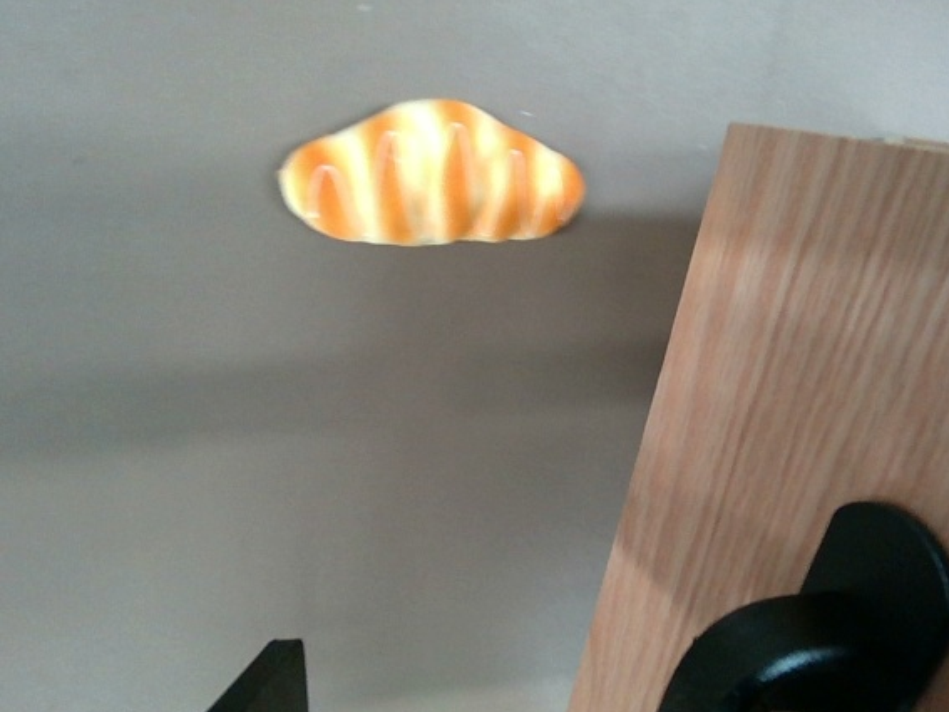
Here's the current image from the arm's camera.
To get my fingers lined up with the roll at column 427, row 173, which way and how far do I move sideways?
A) 3.5 cm right
B) 3.5 cm left
B
What is the projected distance from the fingertips to the roll at column 427, row 173 along the approach direction?
A) 4.6 cm
B) 2.6 cm
C) 13.4 cm
D) 7.8 cm
C
